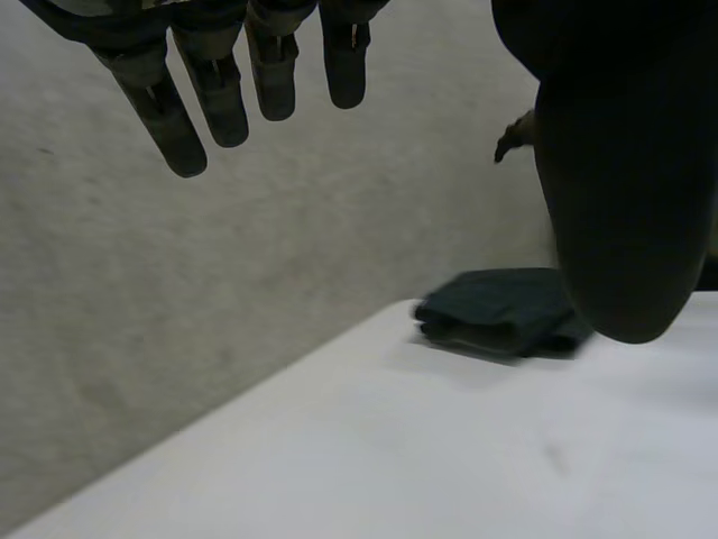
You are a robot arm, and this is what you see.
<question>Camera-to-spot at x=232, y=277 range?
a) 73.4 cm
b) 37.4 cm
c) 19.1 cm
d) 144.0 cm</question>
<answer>a</answer>
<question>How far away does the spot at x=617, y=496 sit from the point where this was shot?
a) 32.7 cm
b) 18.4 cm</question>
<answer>a</answer>
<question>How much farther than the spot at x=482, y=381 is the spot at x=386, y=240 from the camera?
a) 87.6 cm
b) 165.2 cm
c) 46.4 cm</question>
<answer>c</answer>
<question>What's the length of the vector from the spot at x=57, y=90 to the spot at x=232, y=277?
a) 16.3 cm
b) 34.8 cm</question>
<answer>b</answer>
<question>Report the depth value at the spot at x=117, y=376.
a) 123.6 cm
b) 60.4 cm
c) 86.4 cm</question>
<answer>b</answer>
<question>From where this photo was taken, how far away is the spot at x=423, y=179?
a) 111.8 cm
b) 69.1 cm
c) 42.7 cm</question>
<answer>a</answer>
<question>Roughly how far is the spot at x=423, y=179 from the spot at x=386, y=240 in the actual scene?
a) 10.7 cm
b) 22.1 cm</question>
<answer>b</answer>
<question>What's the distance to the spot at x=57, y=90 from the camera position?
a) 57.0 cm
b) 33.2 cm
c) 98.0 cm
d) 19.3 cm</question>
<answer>a</answer>
